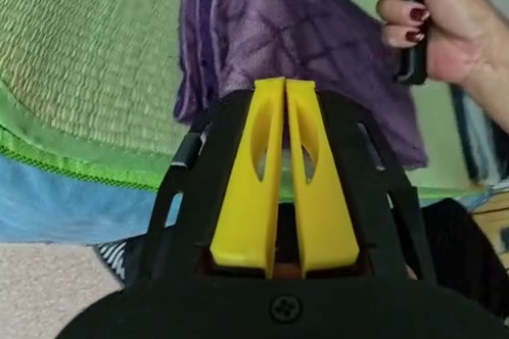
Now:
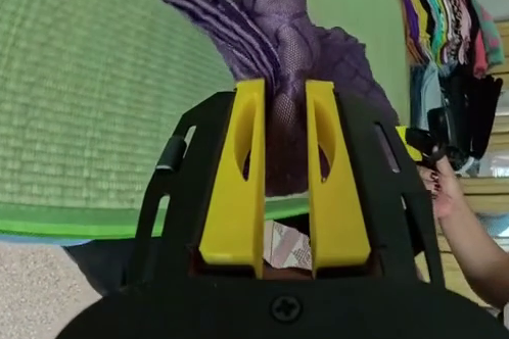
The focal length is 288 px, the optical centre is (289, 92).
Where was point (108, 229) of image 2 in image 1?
hidden
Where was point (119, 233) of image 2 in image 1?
hidden
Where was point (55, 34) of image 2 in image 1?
out of view
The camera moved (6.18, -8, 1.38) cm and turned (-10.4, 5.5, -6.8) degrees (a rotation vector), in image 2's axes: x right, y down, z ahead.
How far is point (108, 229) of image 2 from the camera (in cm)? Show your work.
In image 1: hidden, so can't triangulate
Depth ≈ 17.8 cm
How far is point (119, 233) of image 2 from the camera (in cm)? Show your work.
In image 1: hidden, so can't triangulate
Depth ≈ 18.3 cm
